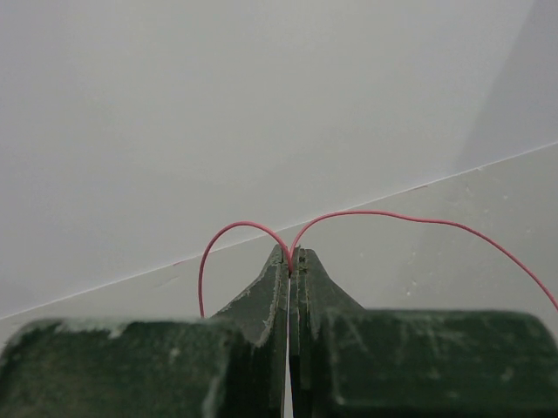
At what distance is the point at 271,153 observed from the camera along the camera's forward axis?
41.2 cm

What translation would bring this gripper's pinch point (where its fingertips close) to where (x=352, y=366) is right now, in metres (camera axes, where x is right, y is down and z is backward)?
(0.000, -0.005, 0.117)

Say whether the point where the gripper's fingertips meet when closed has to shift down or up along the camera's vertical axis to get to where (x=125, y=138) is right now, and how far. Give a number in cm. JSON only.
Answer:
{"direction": "up", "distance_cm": 8.7}

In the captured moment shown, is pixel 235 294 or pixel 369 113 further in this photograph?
pixel 369 113

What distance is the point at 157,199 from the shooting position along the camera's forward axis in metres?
0.38

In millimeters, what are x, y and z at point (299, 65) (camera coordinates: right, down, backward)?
(24, -162, -424)

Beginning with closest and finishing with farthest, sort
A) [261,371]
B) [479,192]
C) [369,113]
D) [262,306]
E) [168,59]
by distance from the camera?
[261,371]
[262,306]
[168,59]
[369,113]
[479,192]

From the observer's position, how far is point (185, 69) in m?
0.39

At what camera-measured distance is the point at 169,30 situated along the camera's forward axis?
0.38 m

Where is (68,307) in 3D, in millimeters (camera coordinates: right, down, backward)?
(-192, 91, -356)

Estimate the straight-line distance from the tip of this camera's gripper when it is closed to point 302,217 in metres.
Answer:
0.27

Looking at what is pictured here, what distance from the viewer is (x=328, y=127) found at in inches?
17.01

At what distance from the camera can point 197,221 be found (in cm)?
38.9

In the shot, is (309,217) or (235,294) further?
(309,217)

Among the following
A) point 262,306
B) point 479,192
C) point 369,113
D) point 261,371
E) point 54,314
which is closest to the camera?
point 261,371

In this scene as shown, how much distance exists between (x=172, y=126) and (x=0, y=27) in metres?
0.16

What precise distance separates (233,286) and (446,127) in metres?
0.34

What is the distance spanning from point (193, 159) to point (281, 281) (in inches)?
12.04

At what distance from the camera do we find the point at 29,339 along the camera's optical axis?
34 millimetres

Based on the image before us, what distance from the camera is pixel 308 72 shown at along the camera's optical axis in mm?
427

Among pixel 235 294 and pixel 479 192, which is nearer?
pixel 235 294

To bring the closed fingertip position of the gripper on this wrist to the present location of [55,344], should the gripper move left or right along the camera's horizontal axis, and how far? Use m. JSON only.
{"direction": "left", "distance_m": 0.026}

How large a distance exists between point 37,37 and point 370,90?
13.52 inches

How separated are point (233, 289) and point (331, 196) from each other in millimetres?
150

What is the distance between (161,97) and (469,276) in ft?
1.41

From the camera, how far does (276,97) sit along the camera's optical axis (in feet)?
1.36

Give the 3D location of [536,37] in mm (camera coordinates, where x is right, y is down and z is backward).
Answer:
(385, -258, -534)
